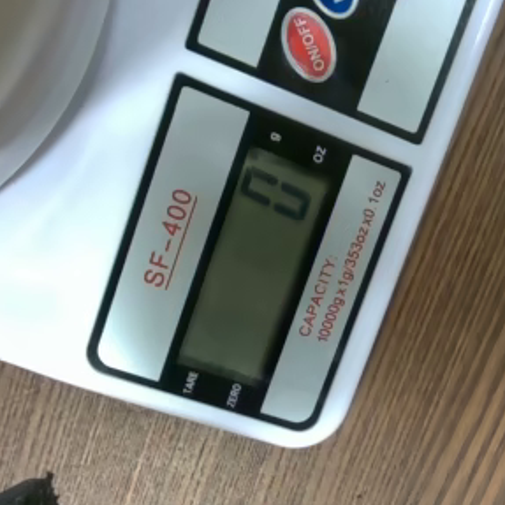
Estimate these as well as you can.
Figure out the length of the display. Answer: 0.051 m
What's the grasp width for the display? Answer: 0.020 m
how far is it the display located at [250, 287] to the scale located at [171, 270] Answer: 0.018 m
